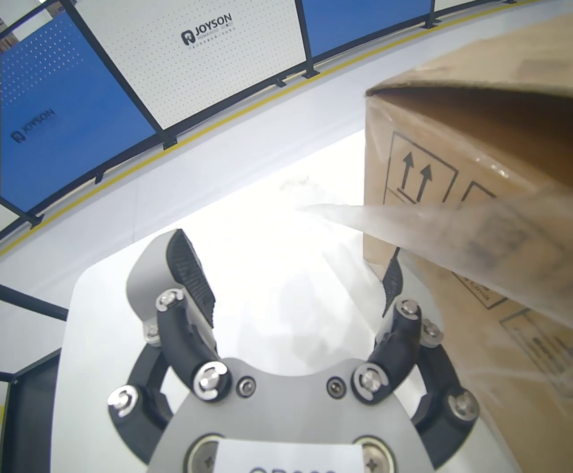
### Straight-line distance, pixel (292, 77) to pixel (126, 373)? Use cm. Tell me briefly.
249 cm

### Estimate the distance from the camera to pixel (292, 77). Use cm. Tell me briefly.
Somewhere near 203 cm.

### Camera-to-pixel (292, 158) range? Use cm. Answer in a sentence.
The depth is 139 cm.

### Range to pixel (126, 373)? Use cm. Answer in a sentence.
That's 22 cm.

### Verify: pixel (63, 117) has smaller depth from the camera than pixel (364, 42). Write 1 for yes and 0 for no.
1

